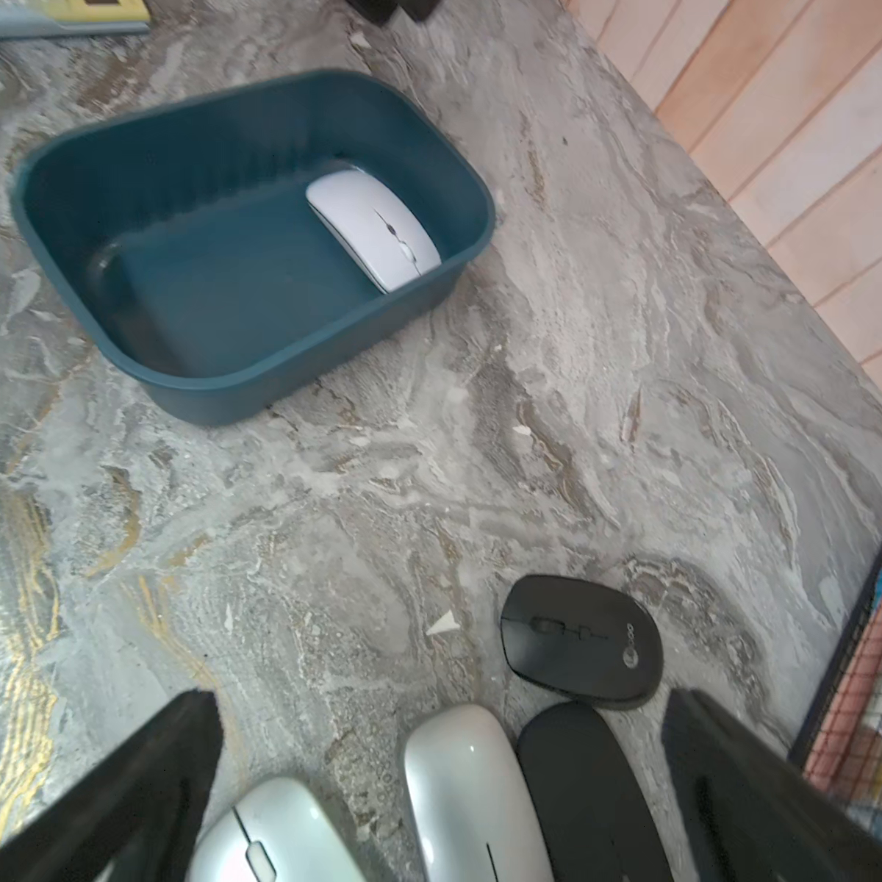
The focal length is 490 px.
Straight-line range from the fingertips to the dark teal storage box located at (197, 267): 12.2 inches.
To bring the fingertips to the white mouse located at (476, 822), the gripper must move 0.5 inches to the right, 6.2 inches down and 2.5 inches forward.
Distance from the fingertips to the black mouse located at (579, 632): 7.4 inches.
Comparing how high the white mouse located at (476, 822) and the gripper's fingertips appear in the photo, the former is lower.
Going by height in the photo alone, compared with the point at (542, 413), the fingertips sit lower.
